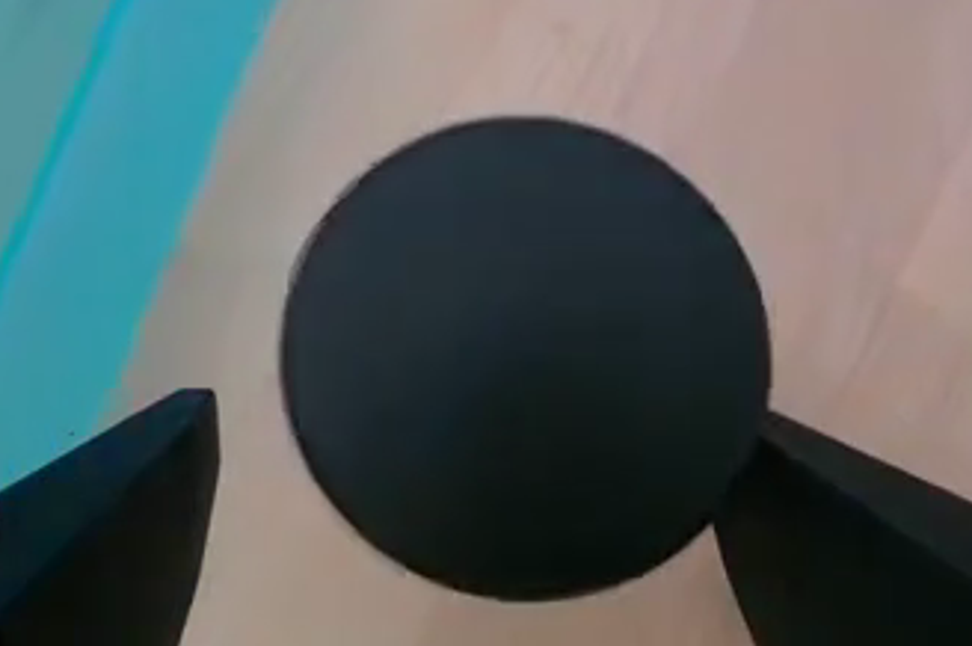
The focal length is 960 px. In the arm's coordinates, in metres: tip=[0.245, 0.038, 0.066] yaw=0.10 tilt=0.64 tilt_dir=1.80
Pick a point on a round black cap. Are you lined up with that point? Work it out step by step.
Round black cap: at (528, 354)
Spot straight below the gripper: (455, 435)
Offset right in the picture ≈ 0.006 m
Offset up in the picture ≈ 0.003 m
Picture right, in the arm's axes = (cos(yaw), sin(yaw)) = (cos(0.10), sin(0.10)) = (0.995, 0.100)
Picture up, in the arm's axes = (-sin(yaw), cos(yaw)) = (-0.100, 0.995)
Move = offset right × picture right + offset up × picture up = 0.006 × (0.995, 0.100) + 0.003 × (-0.100, 0.995) = (0.006, 0.004) m
Target = tip + move = (0.245, 0.038) + (0.006, 0.004) = (0.251, 0.042) m
Distance to move = √(0.006² + 0.004²) = 0.007 m
Lined up (within 0.02 m)? 0.007 < 0.02, so yes
